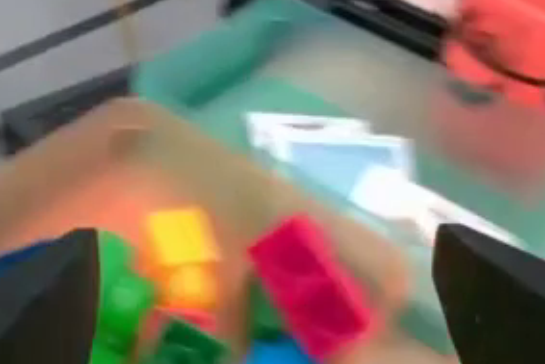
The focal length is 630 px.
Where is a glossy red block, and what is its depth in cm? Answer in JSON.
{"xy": [318, 297], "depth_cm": 28.7}
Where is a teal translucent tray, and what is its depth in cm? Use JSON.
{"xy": [284, 60], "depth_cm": 52.4}
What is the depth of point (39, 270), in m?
0.086
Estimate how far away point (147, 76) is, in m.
0.386
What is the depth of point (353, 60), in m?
0.489
